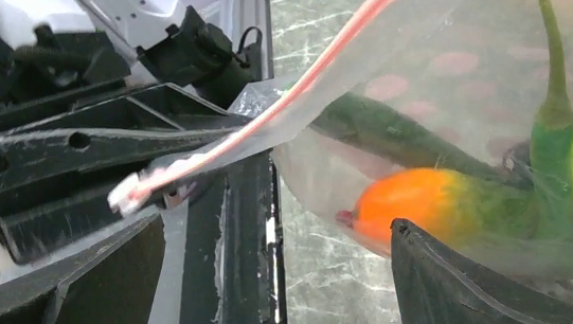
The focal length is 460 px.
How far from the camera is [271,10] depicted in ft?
2.387

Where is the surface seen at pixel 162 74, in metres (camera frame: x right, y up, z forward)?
(-0.141, 0.100, 0.527)

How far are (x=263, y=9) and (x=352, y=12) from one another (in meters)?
0.178

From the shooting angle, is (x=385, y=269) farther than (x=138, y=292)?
Yes

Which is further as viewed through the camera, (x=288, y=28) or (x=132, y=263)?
(x=288, y=28)

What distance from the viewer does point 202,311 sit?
0.461 metres

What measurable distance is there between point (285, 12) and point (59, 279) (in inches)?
26.09

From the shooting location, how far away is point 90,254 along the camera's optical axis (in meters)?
0.110

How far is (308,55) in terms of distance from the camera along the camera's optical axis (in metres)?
0.609

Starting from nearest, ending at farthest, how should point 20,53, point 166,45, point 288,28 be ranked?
point 20,53, point 166,45, point 288,28

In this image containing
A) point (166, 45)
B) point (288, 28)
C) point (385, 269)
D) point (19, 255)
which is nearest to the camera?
point (19, 255)

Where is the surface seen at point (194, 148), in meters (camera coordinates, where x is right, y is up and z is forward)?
(-0.040, 0.006, 0.202)

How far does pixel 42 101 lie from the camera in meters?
0.225

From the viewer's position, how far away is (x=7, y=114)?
0.215 m

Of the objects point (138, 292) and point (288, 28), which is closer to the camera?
point (138, 292)

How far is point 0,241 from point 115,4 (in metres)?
0.336

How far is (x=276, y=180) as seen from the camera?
51.3cm

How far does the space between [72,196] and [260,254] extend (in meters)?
0.281

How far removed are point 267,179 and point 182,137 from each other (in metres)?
0.319

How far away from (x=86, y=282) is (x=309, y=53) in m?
0.550

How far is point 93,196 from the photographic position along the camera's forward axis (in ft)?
0.678

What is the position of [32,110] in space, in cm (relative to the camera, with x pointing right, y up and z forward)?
(-12.3, 2.5, 22.2)

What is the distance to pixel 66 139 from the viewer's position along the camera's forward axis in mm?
199
